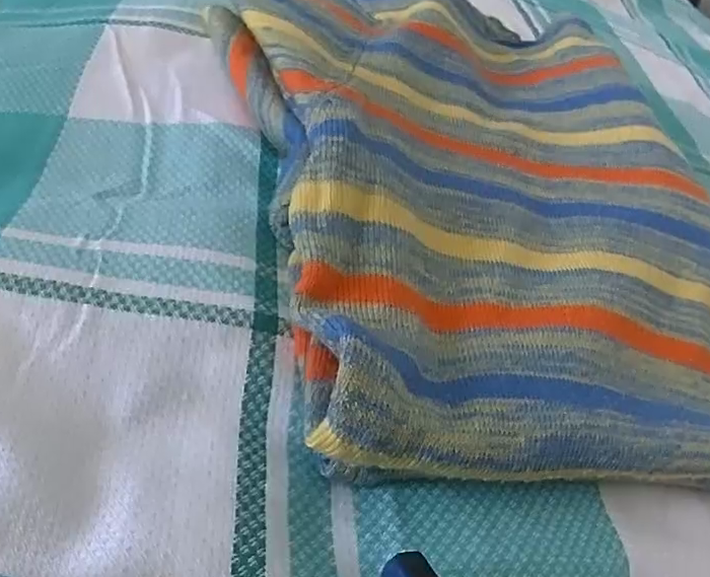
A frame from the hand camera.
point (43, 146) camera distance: 20 centimetres.
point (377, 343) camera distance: 14 centimetres.
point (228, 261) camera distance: 18 centimetres.
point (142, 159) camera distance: 20 centimetres.
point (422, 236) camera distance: 18 centimetres.
